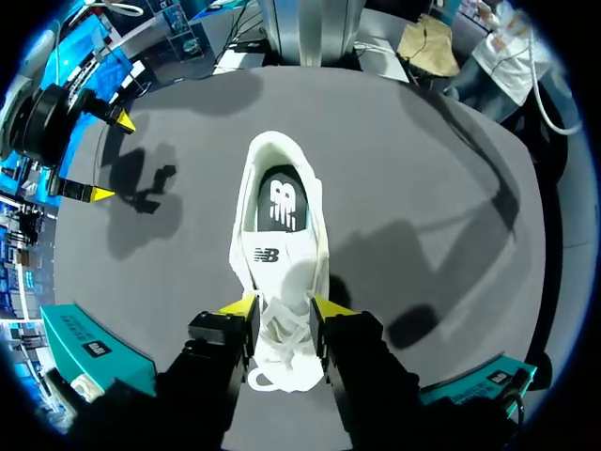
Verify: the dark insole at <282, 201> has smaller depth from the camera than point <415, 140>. Yep
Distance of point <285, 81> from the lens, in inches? 12.3 in
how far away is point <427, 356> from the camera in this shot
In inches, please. 8.4 in
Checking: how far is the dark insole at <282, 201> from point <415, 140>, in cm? 25.9 cm
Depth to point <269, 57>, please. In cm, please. 61.8 cm
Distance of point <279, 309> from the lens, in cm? 15.8 cm
